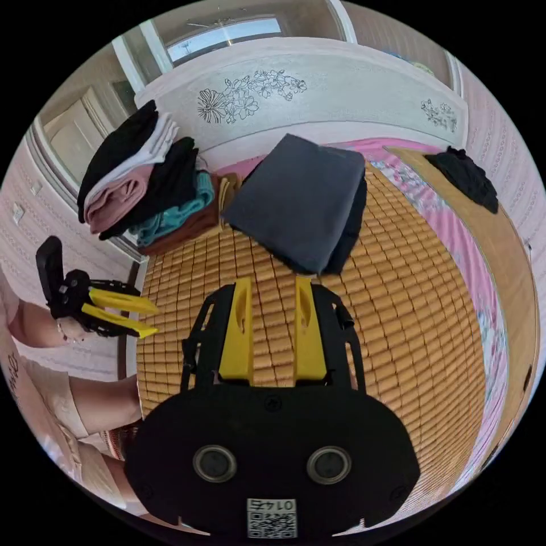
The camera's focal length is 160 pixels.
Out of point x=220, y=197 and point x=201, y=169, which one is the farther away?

Seen from the camera, of point x=220, y=197 and point x=201, y=169 the further one is point x=220, y=197.

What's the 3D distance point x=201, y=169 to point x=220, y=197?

The actual distance between point x=201, y=169 and point x=220, y=197 is close to 0.111 m.

